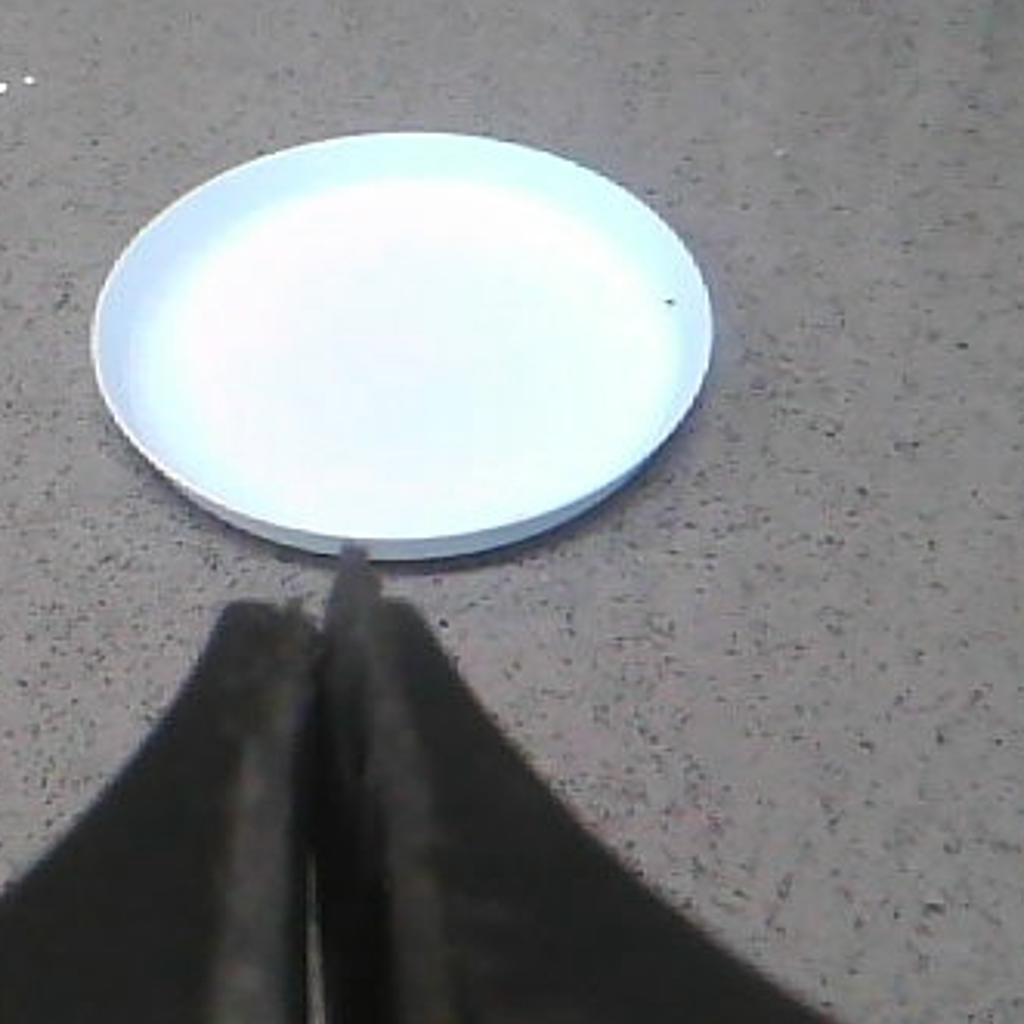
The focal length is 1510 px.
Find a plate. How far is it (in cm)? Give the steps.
Location: (409, 348)
Edges: (94, 346), (709, 346)
Size in the image = 709 - 94 = 615 px
Real size ≈ 18.0 cm
Distance = focal length * real size / size in the image = 1510 * 18.0 / 615 = 44.2 cm
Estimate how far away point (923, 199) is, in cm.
50.3
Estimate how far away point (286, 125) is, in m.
0.562
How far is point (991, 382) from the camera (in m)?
0.437
